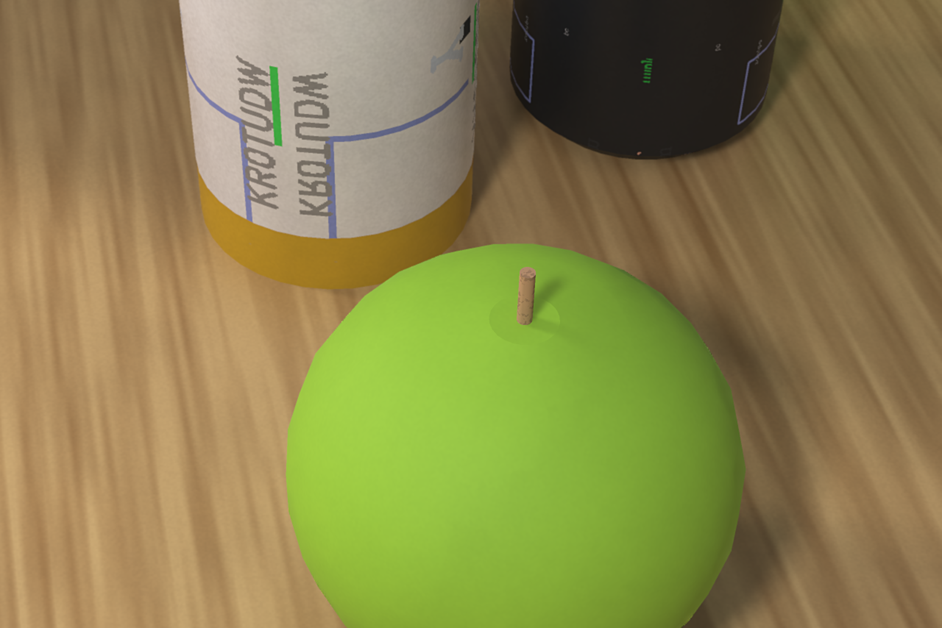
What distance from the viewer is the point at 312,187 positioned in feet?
1.204

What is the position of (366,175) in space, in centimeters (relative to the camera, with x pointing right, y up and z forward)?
(-2.1, 2.8, 36.6)

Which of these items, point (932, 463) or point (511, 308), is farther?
point (932, 463)

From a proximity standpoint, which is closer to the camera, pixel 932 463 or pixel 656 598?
pixel 656 598

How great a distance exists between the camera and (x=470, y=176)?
0.398 metres

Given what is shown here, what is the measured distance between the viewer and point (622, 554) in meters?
0.272

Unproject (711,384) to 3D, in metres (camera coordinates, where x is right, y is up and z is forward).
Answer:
(0.039, -0.011, 0.289)

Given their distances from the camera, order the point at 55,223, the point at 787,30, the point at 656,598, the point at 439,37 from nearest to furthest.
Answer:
1. the point at 656,598
2. the point at 439,37
3. the point at 55,223
4. the point at 787,30

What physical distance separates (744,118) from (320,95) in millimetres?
115

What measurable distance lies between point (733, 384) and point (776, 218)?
2.13 inches

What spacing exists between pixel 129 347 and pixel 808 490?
142 millimetres

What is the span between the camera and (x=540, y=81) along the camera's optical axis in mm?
413

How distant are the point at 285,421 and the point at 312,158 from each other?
5.3 centimetres

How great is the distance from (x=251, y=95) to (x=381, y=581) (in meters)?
0.118

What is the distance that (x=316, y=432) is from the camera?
0.286 metres

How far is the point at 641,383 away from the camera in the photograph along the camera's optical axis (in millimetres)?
278

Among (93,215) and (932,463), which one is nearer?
(932,463)

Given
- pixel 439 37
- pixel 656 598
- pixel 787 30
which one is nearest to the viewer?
pixel 656 598

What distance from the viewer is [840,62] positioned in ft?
1.478

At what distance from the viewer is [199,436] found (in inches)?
14.04

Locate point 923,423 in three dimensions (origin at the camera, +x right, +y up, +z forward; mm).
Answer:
(92, -22, 364)

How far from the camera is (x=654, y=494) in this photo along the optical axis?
0.273 m

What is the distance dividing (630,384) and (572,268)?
0.084 ft
